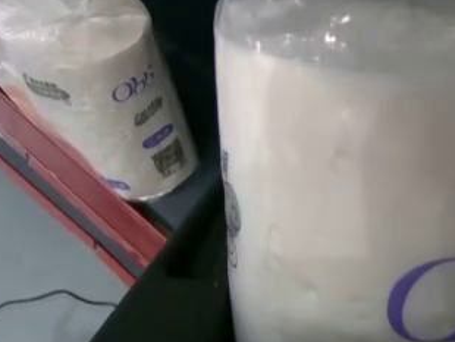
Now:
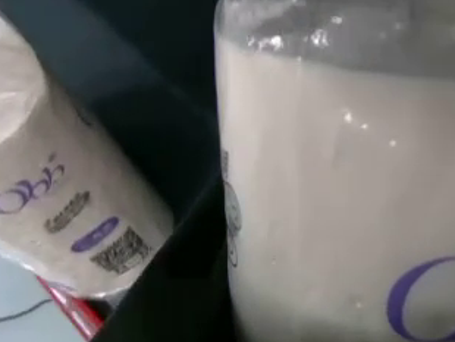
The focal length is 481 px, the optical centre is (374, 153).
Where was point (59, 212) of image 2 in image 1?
[144, 108]
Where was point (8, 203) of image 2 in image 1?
[121, 93]
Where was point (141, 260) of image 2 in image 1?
[180, 168]
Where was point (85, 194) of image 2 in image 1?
[160, 99]
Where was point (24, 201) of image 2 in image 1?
[130, 94]
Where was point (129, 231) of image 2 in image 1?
[177, 140]
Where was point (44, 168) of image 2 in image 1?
[145, 71]
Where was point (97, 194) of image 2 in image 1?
[165, 103]
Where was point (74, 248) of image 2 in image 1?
[144, 144]
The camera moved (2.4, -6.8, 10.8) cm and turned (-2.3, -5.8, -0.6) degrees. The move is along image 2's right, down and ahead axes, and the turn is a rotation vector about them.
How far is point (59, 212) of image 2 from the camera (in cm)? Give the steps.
Match in image 1: (144, 108)
Lens distortion: small
Corrected for the turn = (144, 108) rotated by (2.3, 5.8, 0.6) degrees = (201, 89)
Disparity in x = 201 - 59 = 142 px
Pixels from centre = 201 - 374 = -173 px
Depth = (focal length * move right - pixels from centre * move ahead) / disparity = (481 * 2.4 - (-173) * 10.8) / 142 = (1154.4 - (-1868.4)) / 142 = 3022.8 / 142 = 21.3 cm
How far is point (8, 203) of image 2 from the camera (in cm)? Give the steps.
Match in image 1: (121, 93)
Lens distortion: small
Corrected for the turn = (121, 93) rotated by (2.3, 5.8, 0.6) degrees = (180, 74)
Disparity in x = 180 - 8 = 172 px
Pixels from centre = 180 - 374 = -194 px
Depth = (focal length * move right - pixels from centre * move ahead) / disparity = (481 * 2.4 - (-194) * 10.8) / 172 = (1154.4 - (-2095.2)) / 172 = 3249.6 / 172 = 18.9 cm
